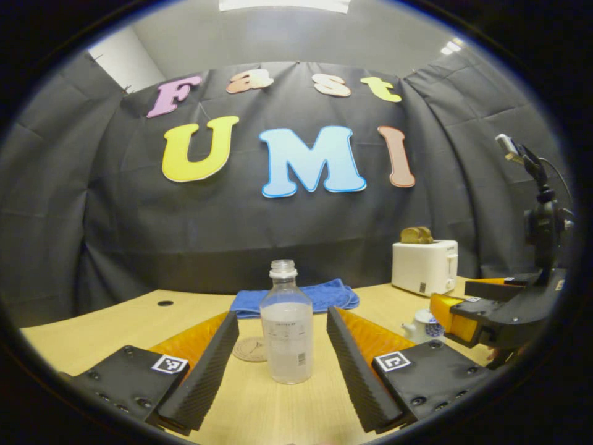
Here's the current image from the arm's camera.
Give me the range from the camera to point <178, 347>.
7.4cm.
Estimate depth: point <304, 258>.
68.4cm.
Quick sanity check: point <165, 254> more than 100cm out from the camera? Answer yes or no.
No.
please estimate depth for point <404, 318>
37.3cm.
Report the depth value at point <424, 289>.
47.0cm.
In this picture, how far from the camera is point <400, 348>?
7.5cm.
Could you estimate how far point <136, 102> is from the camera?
66.5cm.
